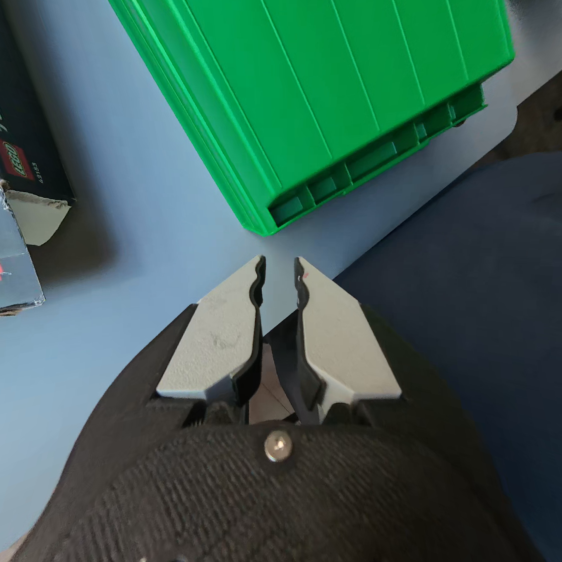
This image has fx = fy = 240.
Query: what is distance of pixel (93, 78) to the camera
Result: 7.3 in, roughly.
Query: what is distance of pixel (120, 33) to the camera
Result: 7.3 in, roughly.
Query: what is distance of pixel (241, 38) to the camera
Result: 4.6 in, roughly.
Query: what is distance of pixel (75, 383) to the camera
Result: 8.6 in, roughly.
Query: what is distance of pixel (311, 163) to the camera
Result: 5.3 in, roughly.
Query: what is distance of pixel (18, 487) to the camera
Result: 8.6 in, roughly.
